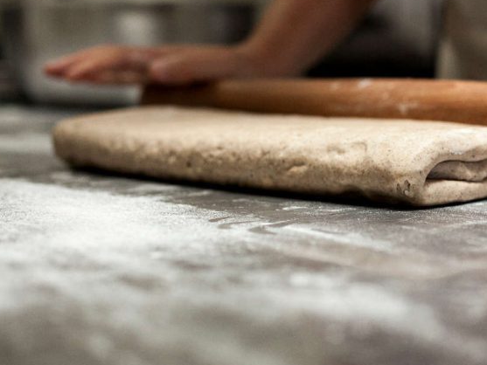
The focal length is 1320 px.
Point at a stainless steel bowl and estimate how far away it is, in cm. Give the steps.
Pixel: (106, 24)
Edges: (2, 53), (252, 14)
Apparent span = √((252 - 2)² + (53 - 14)²) = 253 px
Actual span ≈ 31.7 cm
Depth = focal length · actual span / apparent span = 1320 · 31.7 / 253 = 165.4 cm
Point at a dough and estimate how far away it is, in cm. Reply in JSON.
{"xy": [328, 151], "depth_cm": 93.0}
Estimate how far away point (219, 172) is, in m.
0.97
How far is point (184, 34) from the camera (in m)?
1.62
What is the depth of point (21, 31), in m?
1.67
